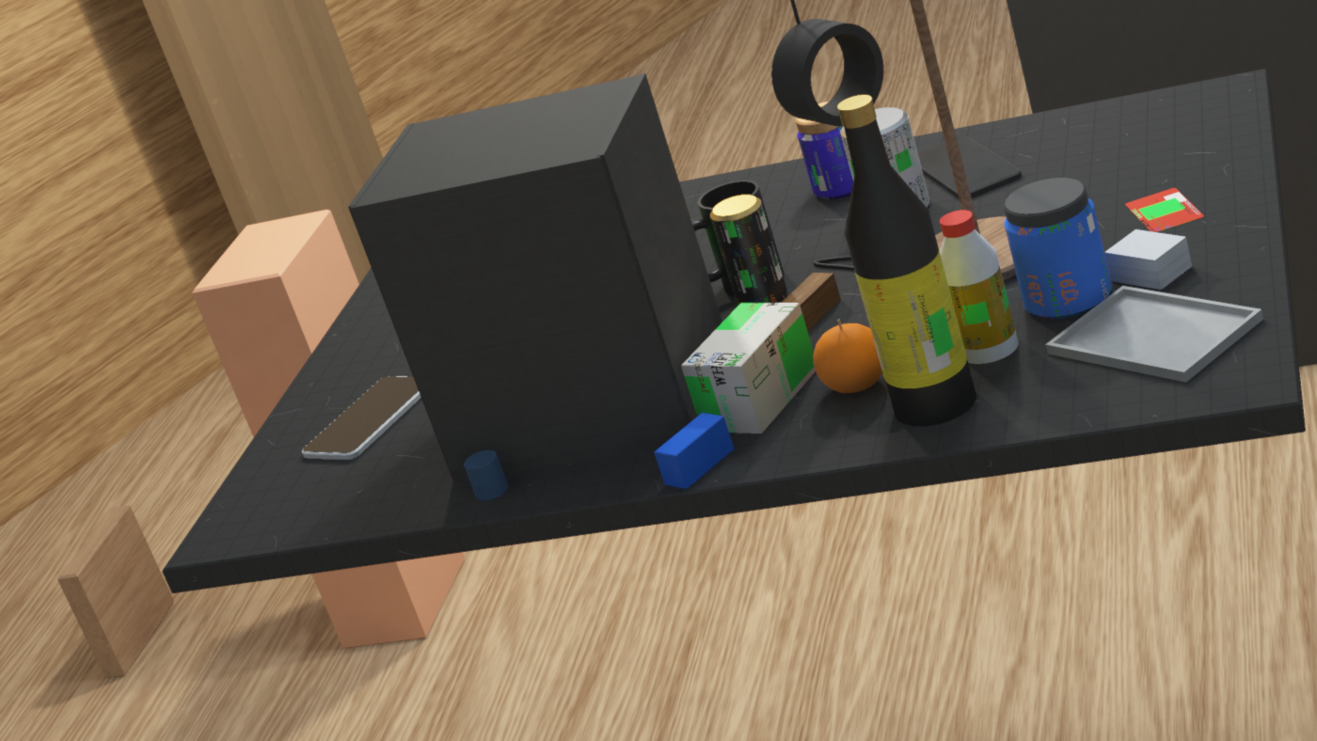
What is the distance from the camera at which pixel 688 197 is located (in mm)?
2624

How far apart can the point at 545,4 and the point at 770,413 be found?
11.768ft

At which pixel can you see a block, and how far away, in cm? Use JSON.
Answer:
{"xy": [816, 297], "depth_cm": 221.8}

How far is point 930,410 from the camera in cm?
196.3

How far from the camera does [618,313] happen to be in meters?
2.02

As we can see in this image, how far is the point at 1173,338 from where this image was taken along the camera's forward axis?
6.489 feet

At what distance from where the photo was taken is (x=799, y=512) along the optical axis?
3.53m

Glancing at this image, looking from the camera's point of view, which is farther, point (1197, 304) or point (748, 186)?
point (748, 186)

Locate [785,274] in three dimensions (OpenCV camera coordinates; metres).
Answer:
(0.135, -0.103, 2.349)

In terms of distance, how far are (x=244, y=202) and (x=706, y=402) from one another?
2573 mm

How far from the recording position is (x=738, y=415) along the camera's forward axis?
2.05 metres

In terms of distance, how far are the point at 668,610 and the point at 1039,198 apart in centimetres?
146.8

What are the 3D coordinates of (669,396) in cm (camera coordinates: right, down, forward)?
(1.0, 2.4, 205.0)

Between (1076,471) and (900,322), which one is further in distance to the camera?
(1076,471)

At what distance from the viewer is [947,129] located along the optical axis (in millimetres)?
2175

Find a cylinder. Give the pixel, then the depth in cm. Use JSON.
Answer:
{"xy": [485, 475], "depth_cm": 207.7}

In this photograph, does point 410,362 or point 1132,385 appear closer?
point 1132,385

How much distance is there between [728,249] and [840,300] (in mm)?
137

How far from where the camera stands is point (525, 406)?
6.842ft
